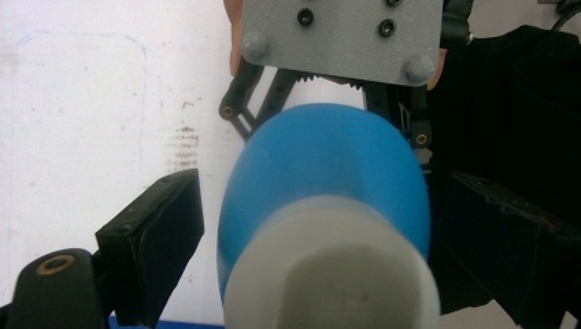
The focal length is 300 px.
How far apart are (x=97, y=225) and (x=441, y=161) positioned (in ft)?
1.688

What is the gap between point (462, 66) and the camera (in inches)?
18.02

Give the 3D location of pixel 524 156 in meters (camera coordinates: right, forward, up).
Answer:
(0.297, 0.372, 0.010)

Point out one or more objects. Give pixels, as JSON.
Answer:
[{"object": "white cap", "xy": [332, 270]}]

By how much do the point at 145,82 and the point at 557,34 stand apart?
0.597 meters

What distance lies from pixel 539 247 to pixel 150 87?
0.421m

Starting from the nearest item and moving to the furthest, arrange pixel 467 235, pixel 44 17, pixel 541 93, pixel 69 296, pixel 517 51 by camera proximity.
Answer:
pixel 69 296
pixel 467 235
pixel 541 93
pixel 44 17
pixel 517 51

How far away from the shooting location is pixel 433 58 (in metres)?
0.067

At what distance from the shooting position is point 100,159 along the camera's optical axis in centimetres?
39.7

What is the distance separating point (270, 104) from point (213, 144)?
0.271m

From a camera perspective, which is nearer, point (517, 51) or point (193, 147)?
point (193, 147)

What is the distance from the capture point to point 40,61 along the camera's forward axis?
0.393m

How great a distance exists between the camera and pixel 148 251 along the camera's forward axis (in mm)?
81

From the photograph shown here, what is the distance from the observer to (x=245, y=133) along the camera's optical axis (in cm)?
15.4

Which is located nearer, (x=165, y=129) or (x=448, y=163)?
(x=165, y=129)

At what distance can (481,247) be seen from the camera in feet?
0.306

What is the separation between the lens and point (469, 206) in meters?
0.098

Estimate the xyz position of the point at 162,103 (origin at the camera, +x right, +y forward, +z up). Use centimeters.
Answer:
(-16.8, 39.2, 8.1)
